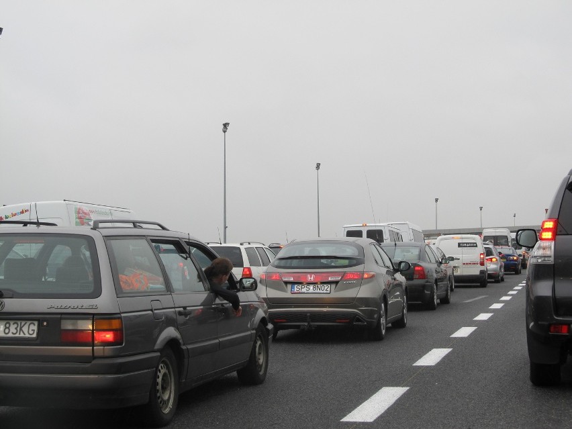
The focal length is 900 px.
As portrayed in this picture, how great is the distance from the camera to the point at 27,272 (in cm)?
614

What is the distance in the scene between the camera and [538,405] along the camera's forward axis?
7191 millimetres

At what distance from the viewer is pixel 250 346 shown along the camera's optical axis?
8.39 m

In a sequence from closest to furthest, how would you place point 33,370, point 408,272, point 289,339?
point 33,370
point 289,339
point 408,272

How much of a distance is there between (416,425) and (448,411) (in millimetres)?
658

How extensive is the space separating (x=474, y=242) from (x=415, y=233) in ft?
39.8

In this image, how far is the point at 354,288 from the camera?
485 inches

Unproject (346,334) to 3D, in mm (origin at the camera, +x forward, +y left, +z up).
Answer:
(13781, -918, -1836)

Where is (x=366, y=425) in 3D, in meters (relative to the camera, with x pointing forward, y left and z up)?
(6.46, -0.58, -1.52)

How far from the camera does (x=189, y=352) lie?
689 centimetres

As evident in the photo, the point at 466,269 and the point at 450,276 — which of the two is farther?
the point at 466,269

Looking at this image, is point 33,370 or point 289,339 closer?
point 33,370

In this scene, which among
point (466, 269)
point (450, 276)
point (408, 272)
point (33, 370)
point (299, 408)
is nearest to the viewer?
point (33, 370)

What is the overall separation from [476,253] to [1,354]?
26271mm

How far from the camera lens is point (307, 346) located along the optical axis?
39.9ft

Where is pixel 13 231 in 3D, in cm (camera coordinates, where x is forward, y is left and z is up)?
(641, 193, -12)

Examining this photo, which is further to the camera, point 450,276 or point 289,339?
point 450,276

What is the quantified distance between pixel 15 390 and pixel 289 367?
4.56m

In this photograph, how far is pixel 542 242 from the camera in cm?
748

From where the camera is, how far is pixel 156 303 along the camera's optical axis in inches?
255

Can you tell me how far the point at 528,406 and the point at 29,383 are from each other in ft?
12.7

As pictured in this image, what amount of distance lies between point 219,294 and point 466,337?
20.5ft

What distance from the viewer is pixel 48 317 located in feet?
19.2
